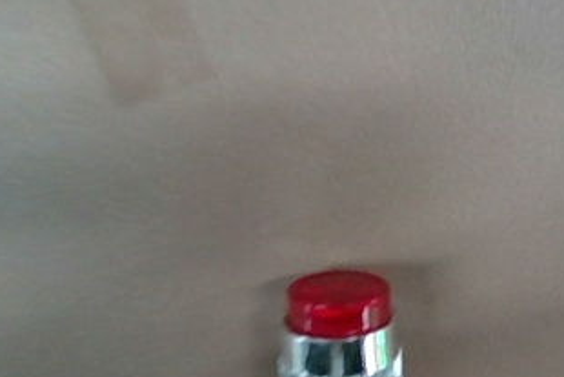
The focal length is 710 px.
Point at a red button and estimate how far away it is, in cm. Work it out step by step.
Position in the image: (341, 303)
Opposite edges: (288, 304), (390, 304)
Size in the image = 390 - 288 = 102 px
Real size: about 2.2 cm
Distance = focal length * real size / size in the image = 710 * 2.2 / 102 = 15.3 cm
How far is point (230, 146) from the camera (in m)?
0.16
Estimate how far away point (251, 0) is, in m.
0.15
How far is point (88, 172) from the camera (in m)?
0.16
